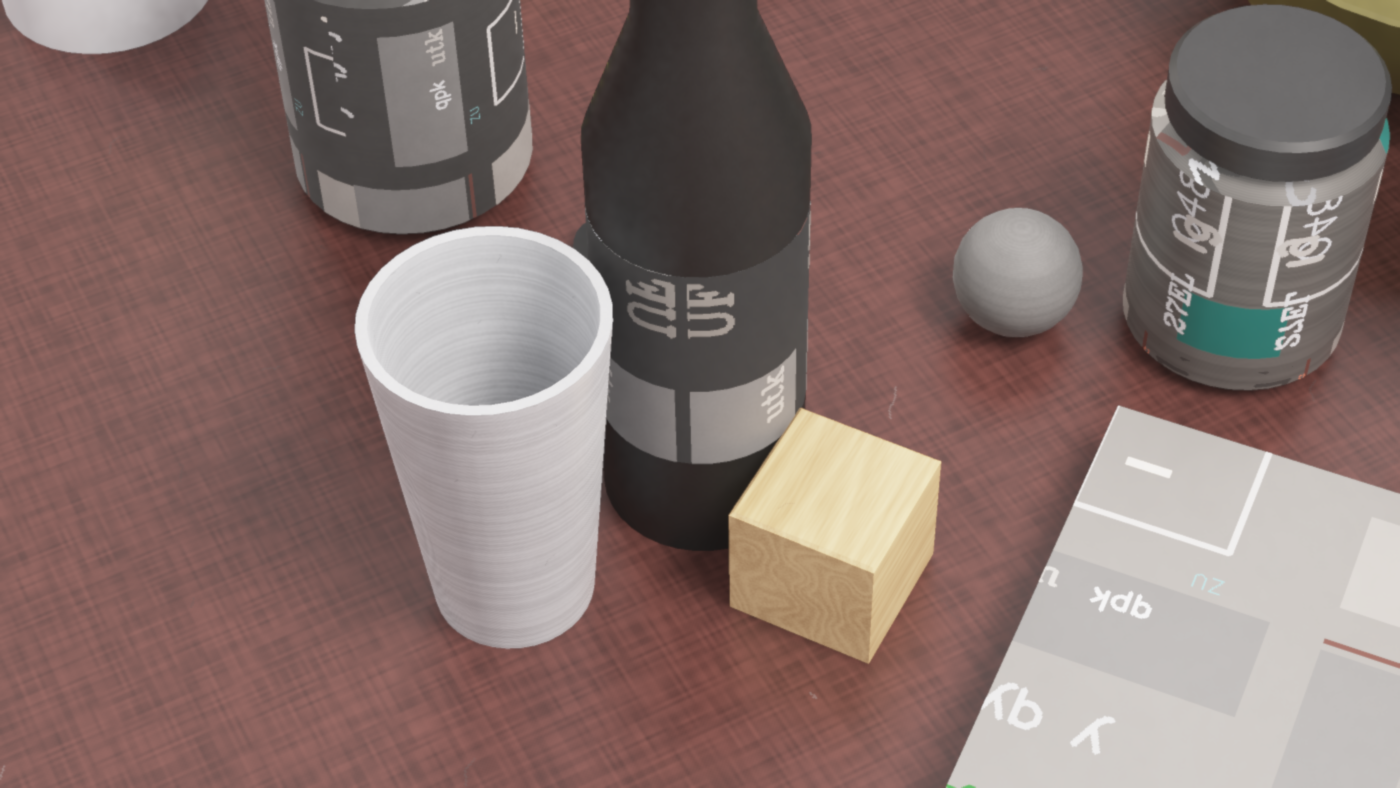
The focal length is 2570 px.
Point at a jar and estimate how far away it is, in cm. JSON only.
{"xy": [1256, 196], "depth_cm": 72.0}
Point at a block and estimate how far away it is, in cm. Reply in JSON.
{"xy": [833, 534], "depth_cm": 69.6}
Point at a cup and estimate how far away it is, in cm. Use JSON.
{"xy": [499, 462], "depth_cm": 65.2}
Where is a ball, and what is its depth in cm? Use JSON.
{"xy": [1017, 272], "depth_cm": 77.3}
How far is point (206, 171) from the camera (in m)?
0.857
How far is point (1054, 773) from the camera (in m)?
0.670
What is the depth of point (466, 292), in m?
0.689
